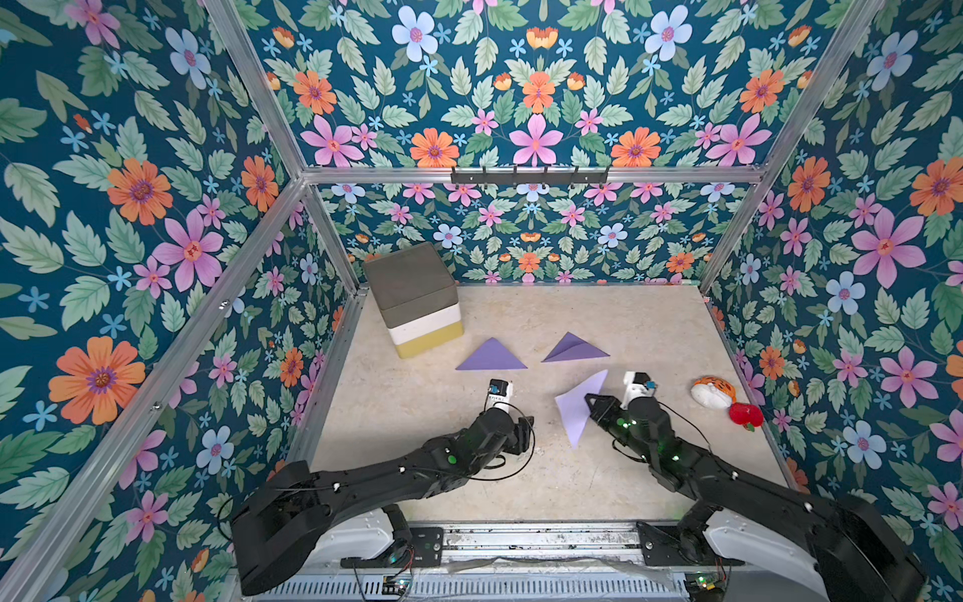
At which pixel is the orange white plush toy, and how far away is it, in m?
(711, 392), 0.907 m
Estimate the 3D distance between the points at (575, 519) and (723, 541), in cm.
29.2
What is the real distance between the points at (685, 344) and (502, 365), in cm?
54.3
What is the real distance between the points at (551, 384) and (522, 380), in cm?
7.9
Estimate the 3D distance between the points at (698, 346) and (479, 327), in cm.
65.2
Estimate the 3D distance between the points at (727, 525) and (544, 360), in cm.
55.3
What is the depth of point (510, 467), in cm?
86.1
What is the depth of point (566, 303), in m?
1.192
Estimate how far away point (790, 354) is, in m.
0.904
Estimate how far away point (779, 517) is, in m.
0.482
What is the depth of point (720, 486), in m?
0.553
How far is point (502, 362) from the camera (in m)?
1.041
